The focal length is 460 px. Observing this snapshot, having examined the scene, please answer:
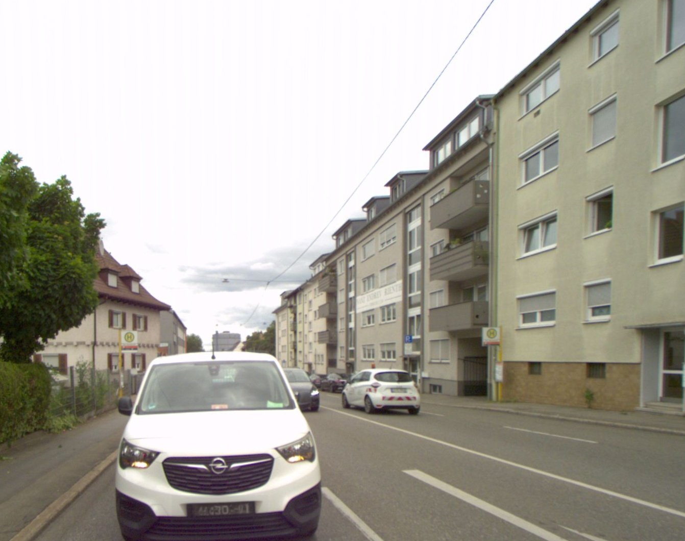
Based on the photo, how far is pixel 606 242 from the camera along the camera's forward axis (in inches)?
720

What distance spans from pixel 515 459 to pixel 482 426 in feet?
16.0

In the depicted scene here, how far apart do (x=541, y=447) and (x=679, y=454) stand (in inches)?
83.9

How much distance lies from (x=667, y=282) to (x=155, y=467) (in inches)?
648

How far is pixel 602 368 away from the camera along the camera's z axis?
704 inches

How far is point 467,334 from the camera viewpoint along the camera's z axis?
83.5 ft

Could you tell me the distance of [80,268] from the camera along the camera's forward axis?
910 centimetres

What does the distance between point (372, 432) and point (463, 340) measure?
50.8 feet

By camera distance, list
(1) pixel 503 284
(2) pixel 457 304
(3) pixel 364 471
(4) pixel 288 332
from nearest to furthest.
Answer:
(3) pixel 364 471 → (1) pixel 503 284 → (2) pixel 457 304 → (4) pixel 288 332

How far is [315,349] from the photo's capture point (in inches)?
2228

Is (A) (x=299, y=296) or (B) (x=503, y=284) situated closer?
(B) (x=503, y=284)

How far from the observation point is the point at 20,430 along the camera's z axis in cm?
747

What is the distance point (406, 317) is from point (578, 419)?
56.2 ft

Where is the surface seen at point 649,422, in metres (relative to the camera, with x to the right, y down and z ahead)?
(8.20, 4.38, 14.86)

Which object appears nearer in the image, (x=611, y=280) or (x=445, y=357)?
(x=611, y=280)

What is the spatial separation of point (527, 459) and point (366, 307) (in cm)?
3134

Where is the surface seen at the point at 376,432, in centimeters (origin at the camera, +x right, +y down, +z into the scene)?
(81, 398, 1159)

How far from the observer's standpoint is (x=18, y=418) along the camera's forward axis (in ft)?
24.2

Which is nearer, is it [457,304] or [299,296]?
[457,304]

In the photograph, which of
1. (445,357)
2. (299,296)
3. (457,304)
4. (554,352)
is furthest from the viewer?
(299,296)

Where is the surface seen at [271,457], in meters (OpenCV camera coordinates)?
(-0.53, 1.42, 3.40)

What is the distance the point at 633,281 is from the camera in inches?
672

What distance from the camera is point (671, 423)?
569 inches
